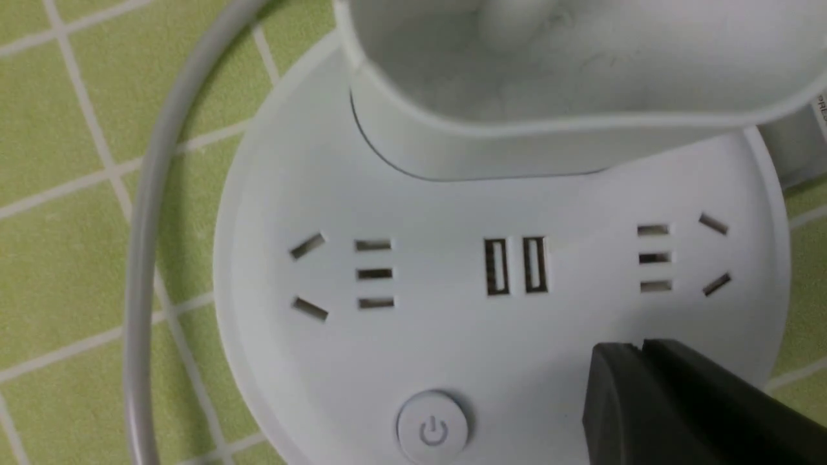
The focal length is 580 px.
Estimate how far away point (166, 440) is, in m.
0.15
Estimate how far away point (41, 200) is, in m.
0.15
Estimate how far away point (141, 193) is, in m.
0.15
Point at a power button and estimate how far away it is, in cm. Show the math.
Pixel: (431, 427)
Edge pixels: (397, 428), (468, 428)
Size in pixels = 468 - 397 = 71 px
Actual size ≈ 1.5 cm
Depth = focal length × actual size / size in pixels = 580 × 1.5 / 71 = 12.3 cm
